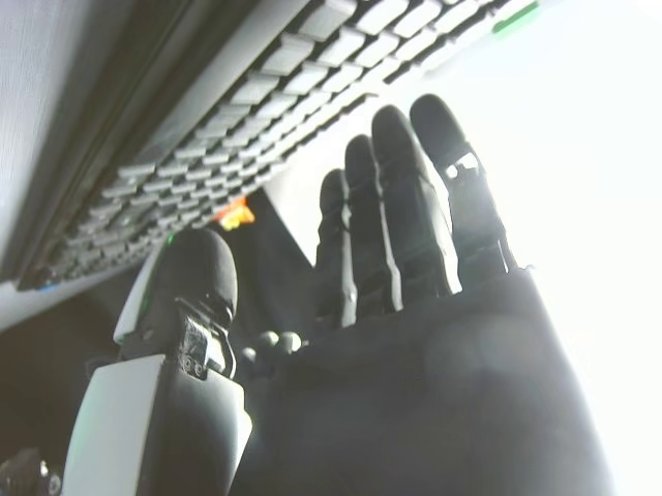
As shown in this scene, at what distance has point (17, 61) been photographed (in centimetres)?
8.2

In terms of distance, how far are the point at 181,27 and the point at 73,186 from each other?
10.1cm

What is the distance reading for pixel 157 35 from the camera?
0.282ft

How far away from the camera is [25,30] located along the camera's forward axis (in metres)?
0.075

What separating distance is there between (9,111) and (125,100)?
1.30 inches

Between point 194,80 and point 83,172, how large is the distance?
7.4 cm

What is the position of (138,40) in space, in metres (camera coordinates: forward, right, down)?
(0.090, -0.058, -0.060)

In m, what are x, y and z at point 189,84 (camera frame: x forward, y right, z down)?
(0.100, -0.049, -0.053)

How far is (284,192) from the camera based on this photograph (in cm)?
51.0

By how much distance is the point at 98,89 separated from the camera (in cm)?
10.7

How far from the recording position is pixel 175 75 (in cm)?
9.9

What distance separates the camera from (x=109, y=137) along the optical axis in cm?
11.7

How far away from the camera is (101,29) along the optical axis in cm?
8.7

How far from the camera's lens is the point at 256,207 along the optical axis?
0.521 meters

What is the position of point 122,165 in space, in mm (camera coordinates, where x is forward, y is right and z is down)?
(137, -94, -40)
